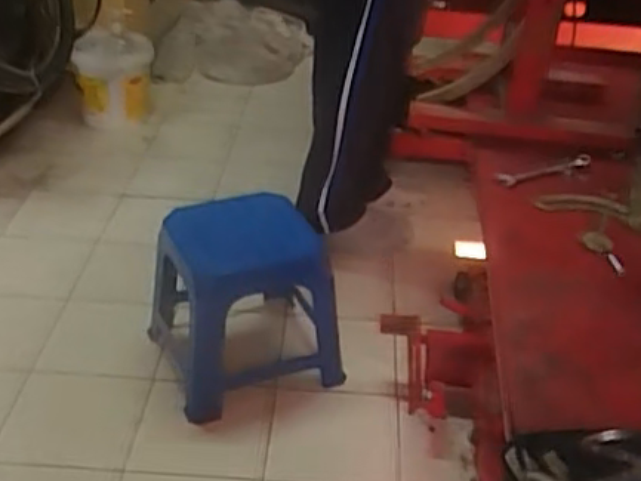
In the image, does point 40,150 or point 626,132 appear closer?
point 626,132

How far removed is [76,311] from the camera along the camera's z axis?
1.455 m

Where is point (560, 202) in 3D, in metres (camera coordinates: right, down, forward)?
(0.264, -0.042, 0.911)

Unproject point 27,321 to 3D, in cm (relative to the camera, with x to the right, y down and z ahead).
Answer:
(-49.5, 13.8, 142.7)

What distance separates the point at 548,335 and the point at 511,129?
0.369 meters

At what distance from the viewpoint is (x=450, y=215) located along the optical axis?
1.788m

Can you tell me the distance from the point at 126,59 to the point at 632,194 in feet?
4.188

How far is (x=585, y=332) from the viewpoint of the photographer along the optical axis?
0.757 meters

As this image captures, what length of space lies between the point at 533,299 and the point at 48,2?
1173 mm

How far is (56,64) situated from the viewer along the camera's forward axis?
5.112ft

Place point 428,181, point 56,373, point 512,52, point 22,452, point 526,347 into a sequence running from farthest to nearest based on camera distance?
point 428,181 → point 56,373 → point 22,452 → point 512,52 → point 526,347

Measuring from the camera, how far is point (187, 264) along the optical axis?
1.198 metres

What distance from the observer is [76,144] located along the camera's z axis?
1.954m

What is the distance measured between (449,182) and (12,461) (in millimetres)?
1093

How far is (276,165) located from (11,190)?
1.876 feet

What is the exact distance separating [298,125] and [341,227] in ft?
1.573

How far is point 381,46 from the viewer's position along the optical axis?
5.043ft

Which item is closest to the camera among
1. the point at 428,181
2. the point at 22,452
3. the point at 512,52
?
the point at 512,52

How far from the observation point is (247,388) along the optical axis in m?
1.285

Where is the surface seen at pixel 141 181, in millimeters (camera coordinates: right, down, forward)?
(-387, -128, 1822)

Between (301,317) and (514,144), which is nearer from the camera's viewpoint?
(514,144)

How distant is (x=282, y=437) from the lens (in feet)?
4.067

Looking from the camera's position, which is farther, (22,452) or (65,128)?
(65,128)
